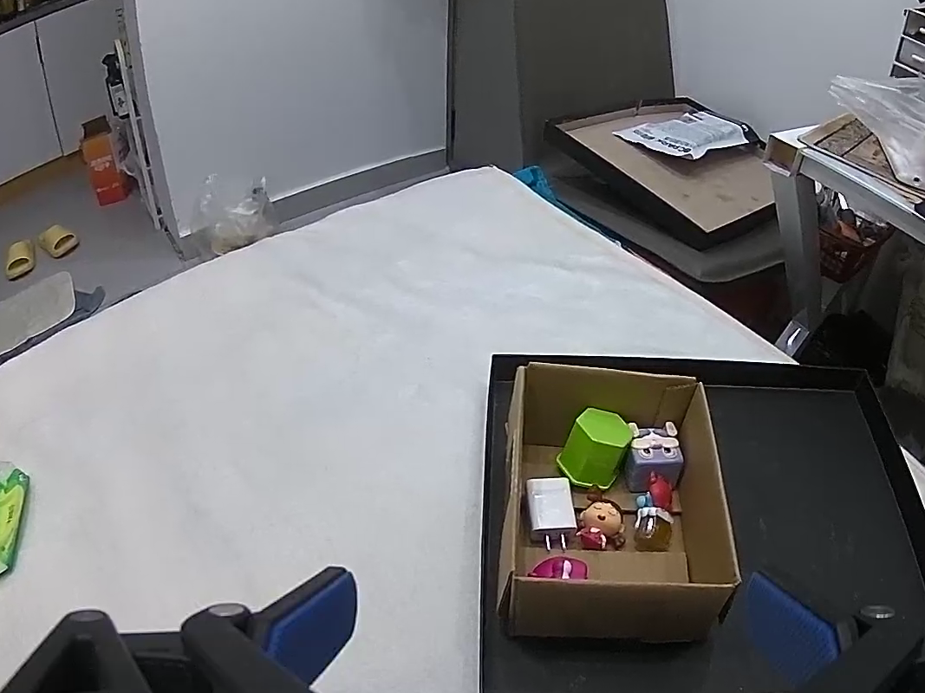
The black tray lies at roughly 59.6 centimetres from the camera.
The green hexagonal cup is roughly 5.0 centimetres across.
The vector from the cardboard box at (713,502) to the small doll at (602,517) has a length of 9.1 centimetres.
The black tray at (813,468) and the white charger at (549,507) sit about 27.5 centimetres from each other.
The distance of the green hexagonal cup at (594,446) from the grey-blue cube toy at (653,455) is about 5.2 centimetres.
